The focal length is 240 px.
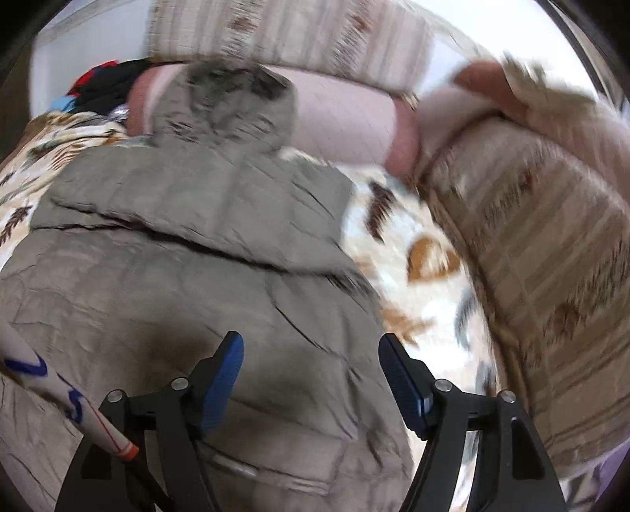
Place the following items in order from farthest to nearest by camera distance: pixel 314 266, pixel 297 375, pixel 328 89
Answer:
pixel 328 89 > pixel 314 266 > pixel 297 375

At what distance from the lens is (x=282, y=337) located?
7.31 inches

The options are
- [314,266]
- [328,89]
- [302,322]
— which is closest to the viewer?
[302,322]

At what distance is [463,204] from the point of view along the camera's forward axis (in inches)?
17.50

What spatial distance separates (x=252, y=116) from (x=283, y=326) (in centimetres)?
36.9

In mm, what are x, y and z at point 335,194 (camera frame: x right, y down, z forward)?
(30, -95, 286)

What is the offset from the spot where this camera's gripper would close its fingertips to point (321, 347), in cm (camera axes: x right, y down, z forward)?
(0.7, 2.3, 5.7)

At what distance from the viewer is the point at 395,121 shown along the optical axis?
0.496m

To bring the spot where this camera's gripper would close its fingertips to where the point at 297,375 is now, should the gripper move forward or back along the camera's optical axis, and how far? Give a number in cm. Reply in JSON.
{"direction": "forward", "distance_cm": 3.9}

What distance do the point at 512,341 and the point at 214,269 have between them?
41.7 cm

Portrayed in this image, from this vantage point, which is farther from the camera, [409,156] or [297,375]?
[409,156]

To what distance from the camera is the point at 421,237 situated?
395mm

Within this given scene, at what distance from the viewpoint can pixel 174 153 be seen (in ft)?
0.792

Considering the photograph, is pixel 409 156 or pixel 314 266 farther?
pixel 409 156

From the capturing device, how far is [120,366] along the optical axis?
128 millimetres

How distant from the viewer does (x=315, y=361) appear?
0.177 meters

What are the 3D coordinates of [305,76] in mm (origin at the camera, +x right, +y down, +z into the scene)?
(-13, -463, 436)

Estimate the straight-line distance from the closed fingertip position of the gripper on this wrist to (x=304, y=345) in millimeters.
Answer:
60

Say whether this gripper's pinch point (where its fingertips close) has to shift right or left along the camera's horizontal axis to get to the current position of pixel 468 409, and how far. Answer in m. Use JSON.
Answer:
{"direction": "right", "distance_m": 0.050}

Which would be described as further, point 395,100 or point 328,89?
point 395,100

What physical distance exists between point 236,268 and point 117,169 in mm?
207

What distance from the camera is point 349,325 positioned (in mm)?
201

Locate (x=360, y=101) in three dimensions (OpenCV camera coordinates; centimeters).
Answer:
(12.0, -41.3, 46.9)

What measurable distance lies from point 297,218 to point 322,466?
0.220 metres

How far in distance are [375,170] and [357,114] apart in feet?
0.478

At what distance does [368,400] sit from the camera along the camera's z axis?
0.159 metres

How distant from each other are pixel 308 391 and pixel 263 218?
0.160 meters
